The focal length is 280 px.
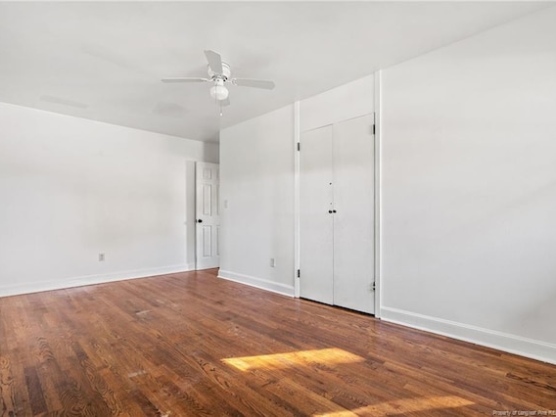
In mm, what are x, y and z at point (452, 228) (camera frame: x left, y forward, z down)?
(-1539, 2446, 175)

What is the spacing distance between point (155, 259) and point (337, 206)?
142 inches

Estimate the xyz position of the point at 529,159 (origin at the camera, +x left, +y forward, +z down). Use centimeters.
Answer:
(-190, 208, -37)

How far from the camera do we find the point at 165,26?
2261 millimetres

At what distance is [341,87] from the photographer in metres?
3.30

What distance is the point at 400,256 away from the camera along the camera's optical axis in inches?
109

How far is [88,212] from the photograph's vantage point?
4542 mm

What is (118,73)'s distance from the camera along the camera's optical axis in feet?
9.94

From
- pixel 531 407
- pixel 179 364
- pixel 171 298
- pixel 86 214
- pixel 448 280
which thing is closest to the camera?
pixel 531 407

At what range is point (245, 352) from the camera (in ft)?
7.29

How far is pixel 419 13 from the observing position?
2.09 metres

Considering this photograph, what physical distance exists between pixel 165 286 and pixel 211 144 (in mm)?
3132

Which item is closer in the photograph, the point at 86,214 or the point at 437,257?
the point at 437,257

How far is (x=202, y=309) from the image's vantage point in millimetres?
3250

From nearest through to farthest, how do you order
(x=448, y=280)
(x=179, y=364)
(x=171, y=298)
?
(x=179, y=364)
(x=448, y=280)
(x=171, y=298)

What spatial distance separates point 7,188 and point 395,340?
5.11 m

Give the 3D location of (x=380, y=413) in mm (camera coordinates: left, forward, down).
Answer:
(-553, 1510, 1105)

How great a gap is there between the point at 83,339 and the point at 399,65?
154 inches

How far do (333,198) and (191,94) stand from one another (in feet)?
7.16

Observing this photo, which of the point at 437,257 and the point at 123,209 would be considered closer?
the point at 437,257

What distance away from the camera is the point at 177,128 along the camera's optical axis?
5038mm

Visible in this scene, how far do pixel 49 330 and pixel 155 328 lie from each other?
3.21ft

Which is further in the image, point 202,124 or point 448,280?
point 202,124
